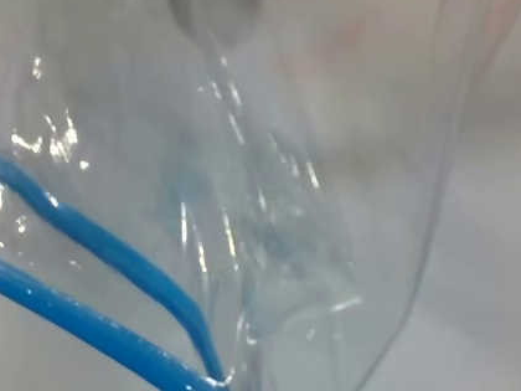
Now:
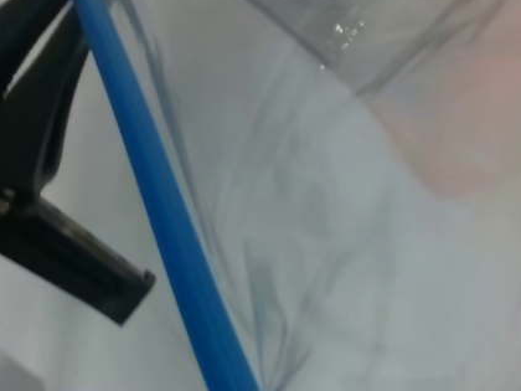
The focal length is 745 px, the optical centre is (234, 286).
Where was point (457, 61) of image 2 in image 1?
out of view
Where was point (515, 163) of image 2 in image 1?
out of view
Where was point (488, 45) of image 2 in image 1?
out of view
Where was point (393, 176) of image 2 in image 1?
out of view
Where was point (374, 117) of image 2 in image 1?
out of view
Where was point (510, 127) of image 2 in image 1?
out of view
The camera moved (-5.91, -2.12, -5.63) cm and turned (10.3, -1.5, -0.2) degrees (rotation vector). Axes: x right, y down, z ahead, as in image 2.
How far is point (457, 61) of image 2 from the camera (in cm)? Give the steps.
Match in image 1: out of view, so can't triangulate
Estimated depth ≈ 28.0 cm
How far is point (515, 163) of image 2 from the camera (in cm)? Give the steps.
Match in image 1: out of view, so can't triangulate
Estimated depth ≈ 26.2 cm
